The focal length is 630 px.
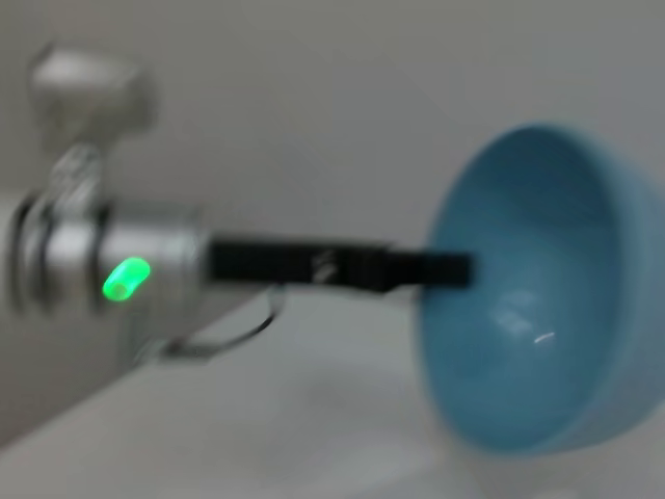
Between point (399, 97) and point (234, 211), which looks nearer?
point (399, 97)

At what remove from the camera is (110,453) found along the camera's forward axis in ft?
2.07

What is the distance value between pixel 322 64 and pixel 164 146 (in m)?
0.36

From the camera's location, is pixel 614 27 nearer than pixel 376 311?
Yes

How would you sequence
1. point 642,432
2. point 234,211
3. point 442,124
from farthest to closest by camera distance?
point 234,211
point 442,124
point 642,432

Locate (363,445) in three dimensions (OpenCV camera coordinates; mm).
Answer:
(19, 160, 518)

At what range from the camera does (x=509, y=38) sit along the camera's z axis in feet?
1.85

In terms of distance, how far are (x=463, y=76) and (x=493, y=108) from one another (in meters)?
0.04

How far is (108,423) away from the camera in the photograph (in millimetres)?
688

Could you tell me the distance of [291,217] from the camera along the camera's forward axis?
34.65 inches

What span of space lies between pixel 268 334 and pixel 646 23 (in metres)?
0.51

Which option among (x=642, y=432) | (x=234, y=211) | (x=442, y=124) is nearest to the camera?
(x=642, y=432)

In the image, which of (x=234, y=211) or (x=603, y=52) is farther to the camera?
(x=234, y=211)

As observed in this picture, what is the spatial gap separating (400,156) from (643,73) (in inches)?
10.36

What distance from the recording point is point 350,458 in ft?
1.67

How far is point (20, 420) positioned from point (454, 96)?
994 millimetres

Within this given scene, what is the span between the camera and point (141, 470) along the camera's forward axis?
0.59 meters

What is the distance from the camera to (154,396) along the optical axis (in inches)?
28.07

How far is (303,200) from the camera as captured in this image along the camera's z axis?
828 mm

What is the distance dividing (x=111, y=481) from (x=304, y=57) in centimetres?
48.7

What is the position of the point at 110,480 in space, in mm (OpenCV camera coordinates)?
(-212, 213, 588)

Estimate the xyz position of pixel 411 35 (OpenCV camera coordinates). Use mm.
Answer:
(72, -213, 626)

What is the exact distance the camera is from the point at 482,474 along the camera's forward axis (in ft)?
1.47
